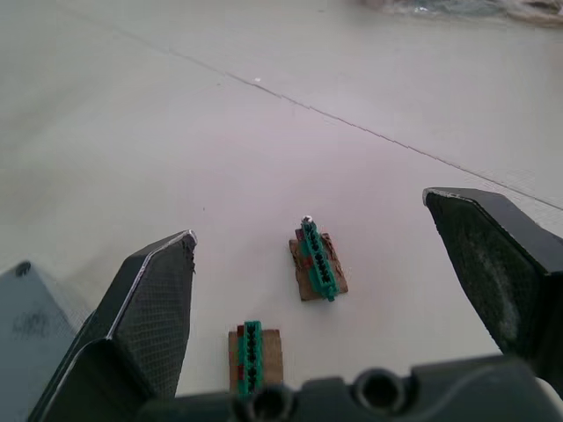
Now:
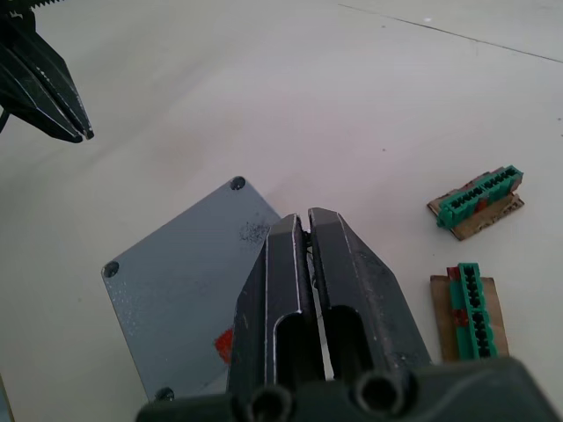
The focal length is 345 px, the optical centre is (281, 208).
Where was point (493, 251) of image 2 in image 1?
[284, 299]
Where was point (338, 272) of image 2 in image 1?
on the gripper
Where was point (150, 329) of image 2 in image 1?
out of view
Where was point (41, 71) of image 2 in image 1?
out of view
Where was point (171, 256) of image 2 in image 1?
out of view
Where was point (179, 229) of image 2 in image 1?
out of view
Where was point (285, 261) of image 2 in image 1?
on the gripper
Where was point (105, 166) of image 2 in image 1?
out of view
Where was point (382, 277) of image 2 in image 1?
on the gripper
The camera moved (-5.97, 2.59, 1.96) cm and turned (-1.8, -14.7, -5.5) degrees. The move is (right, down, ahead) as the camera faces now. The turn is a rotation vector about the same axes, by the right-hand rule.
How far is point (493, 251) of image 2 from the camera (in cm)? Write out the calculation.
Match in image 1: (284, 299)
Lens distortion: small
Without the rotation = (284, 299) rotated by (1.8, 14.7, 5.5) degrees = (366, 294)
Shift in x = 366 - 493 = -127 px
Pixels from centre = 366 - 281 = 85 px
Depth = (focal length · move right - pixels from centre · move ahead) / shift = (345 · (-5.97) - 85 · 1.96) / (-127) = (-2059.65 - 166.6) / (-127) = -2226.25 / (-127) = 17.5 cm
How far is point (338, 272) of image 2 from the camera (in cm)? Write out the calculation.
Match in image 1: it moves with the camera, so can't triangulate
Depth by eye ≈ 6.8 cm
